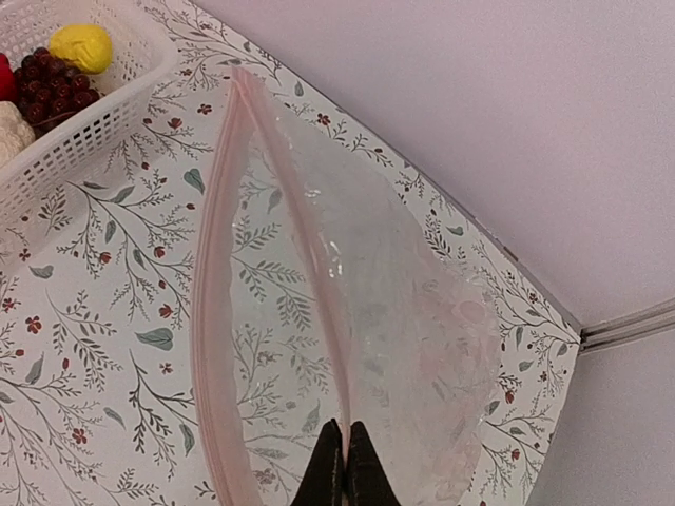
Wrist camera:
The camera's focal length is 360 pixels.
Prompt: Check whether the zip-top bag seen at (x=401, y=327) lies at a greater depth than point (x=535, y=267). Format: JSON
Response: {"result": false}

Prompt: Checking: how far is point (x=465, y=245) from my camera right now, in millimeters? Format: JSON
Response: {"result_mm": 434}

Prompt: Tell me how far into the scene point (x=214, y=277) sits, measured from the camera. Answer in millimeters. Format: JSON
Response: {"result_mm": 313}

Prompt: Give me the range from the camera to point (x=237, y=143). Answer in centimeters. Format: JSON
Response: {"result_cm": 37.3}

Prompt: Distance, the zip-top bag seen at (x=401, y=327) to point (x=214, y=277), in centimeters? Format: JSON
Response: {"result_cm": 18.9}

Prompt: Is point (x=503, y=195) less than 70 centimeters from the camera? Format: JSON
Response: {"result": true}

